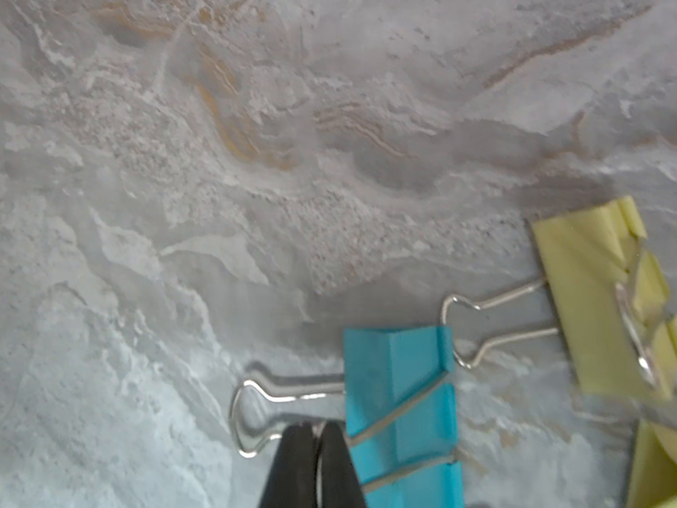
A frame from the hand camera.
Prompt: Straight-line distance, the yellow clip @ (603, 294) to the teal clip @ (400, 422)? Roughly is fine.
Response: 70 millimetres

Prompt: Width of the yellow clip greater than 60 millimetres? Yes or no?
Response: no

